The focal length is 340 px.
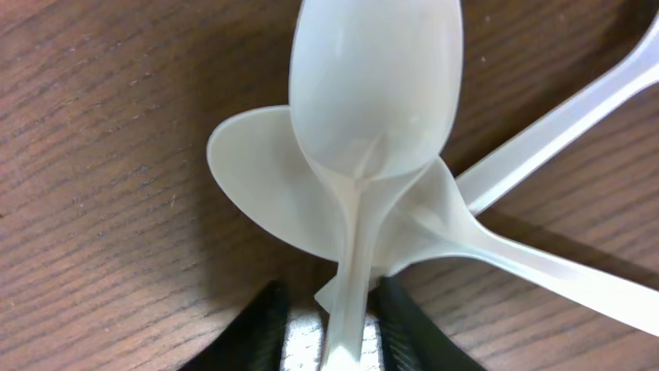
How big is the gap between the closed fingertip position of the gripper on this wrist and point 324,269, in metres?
0.01

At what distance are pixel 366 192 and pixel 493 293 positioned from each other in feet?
0.16

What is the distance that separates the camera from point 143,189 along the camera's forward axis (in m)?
0.09

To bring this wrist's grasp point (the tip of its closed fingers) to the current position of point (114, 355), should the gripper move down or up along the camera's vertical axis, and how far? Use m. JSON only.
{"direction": "down", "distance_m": 0.019}

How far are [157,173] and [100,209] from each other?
0.02 m

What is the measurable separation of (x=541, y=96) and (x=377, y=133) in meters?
0.04

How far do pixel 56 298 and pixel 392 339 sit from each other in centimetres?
10.0

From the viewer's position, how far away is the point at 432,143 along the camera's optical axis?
8.2 cm

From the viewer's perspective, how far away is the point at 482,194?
3.49 inches

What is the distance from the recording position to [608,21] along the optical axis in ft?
0.27

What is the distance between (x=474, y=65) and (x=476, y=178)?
2.9cm

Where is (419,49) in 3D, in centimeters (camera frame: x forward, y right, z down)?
(7.7, 2.2, -3.1)

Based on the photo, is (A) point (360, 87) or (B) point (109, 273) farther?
(B) point (109, 273)

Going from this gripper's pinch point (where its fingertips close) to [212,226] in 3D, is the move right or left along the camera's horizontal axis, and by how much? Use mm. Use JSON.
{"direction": "left", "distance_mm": 32}

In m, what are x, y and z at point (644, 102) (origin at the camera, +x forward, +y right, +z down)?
(0.085, 0.082, -0.021)

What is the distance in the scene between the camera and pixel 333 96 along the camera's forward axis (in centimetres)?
7.9

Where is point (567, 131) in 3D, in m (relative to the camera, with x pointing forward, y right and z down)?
(0.086, 0.063, -0.014)

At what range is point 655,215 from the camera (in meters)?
0.09

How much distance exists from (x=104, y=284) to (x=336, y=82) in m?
0.09

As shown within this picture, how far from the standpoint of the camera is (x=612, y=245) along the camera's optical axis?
93mm

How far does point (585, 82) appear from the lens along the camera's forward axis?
8.4 cm

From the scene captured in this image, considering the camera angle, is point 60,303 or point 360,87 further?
point 60,303

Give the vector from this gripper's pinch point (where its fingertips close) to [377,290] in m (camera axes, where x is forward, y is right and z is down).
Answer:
(0.000, 0.015, -0.005)

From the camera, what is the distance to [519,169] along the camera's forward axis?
88 millimetres
